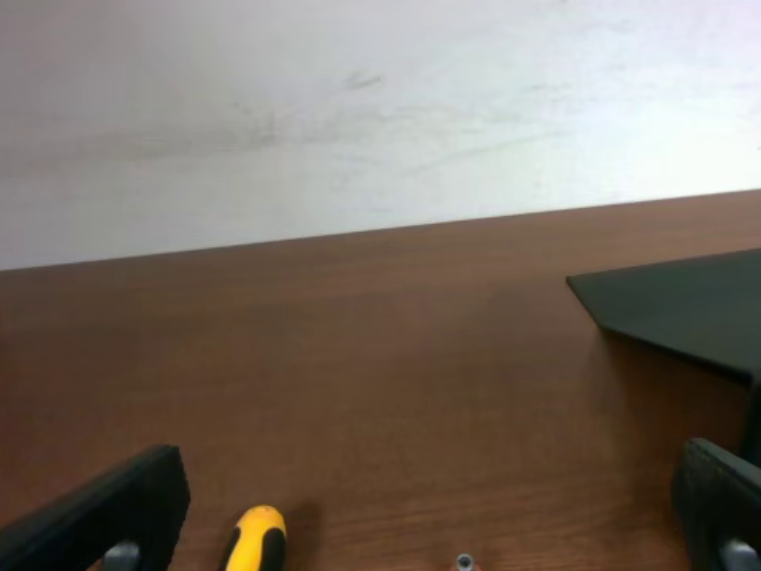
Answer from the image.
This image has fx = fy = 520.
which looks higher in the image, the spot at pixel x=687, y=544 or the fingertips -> The fingertips.
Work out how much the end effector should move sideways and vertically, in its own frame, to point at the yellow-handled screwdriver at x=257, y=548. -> Left: 8.1 cm, down: 14.1 cm.
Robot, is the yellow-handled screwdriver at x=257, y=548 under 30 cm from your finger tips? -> Yes.
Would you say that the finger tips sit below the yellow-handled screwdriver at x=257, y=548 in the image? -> No.
